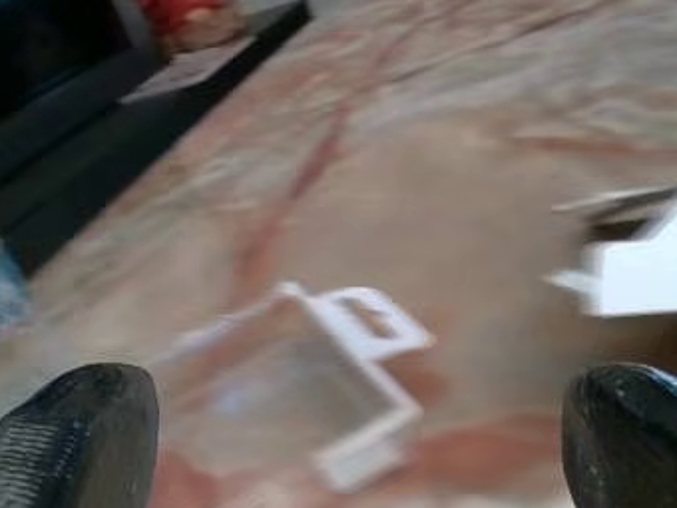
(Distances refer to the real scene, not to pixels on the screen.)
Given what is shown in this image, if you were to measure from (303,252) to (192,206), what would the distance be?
0.131 meters

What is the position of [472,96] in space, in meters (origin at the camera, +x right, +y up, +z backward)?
(0.073, 0.086, -0.452)

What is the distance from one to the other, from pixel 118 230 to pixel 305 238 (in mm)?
154

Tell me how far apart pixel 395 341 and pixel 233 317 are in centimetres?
8.1

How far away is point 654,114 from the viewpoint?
0.355 m

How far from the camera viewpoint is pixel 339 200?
0.388 m

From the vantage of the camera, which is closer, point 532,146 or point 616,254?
point 616,254

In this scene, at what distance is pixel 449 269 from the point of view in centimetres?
29.4

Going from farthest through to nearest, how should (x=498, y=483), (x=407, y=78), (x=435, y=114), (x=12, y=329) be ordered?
(x=407, y=78), (x=435, y=114), (x=12, y=329), (x=498, y=483)

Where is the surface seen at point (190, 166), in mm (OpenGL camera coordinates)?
(-98, 57, -526)

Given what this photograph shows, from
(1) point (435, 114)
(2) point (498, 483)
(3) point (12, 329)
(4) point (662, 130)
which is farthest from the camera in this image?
(1) point (435, 114)

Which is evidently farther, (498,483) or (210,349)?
(210,349)

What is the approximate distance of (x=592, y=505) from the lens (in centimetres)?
9.4

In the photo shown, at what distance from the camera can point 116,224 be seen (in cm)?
47.8

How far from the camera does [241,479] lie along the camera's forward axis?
0.735 ft

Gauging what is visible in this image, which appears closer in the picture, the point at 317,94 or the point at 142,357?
the point at 142,357

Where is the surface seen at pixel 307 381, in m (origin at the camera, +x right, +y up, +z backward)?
(-0.010, -0.041, -0.254)

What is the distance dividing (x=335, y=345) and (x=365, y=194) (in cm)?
14.7

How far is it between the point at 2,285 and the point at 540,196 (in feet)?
0.669

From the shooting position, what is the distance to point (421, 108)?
46.6 cm

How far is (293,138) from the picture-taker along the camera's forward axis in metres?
0.498

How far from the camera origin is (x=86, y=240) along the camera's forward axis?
471 millimetres

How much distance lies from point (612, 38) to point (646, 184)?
0.606 ft
